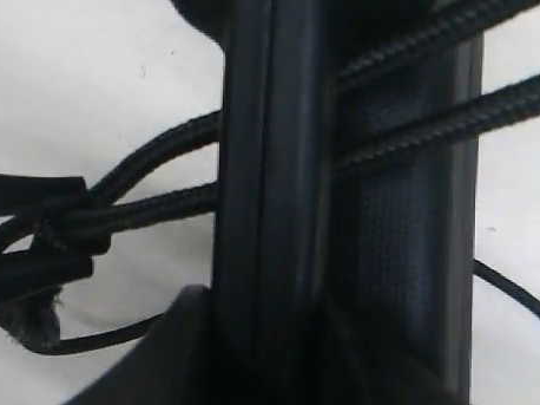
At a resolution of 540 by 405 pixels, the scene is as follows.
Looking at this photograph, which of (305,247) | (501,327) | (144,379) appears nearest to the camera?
(144,379)

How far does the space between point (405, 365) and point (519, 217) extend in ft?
0.776

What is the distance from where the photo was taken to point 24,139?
1.031 ft

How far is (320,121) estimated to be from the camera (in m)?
0.101

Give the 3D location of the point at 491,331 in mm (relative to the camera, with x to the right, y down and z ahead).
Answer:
(111, 65, 301)

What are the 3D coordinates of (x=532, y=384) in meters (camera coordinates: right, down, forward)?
(0.130, 0.090, 0.299)

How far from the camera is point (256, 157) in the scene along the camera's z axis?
0.101 meters

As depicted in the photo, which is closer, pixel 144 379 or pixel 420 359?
pixel 144 379

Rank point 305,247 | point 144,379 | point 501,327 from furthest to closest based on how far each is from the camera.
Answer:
1. point 501,327
2. point 305,247
3. point 144,379

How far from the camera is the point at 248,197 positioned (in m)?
0.101

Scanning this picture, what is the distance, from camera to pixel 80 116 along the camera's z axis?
0.311 m

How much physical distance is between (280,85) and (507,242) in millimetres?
235

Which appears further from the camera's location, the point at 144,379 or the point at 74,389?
the point at 74,389

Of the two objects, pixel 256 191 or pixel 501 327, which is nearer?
pixel 256 191

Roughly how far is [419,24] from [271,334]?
0.059 metres

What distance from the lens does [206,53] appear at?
30.2cm

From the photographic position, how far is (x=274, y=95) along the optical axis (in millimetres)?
100

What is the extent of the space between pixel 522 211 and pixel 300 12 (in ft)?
0.770

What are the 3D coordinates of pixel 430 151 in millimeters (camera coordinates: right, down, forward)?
(30, -9, 108)

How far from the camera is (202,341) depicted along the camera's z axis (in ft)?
0.324

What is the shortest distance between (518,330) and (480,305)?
0.070ft

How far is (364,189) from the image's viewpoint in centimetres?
11.2

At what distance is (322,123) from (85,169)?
237mm
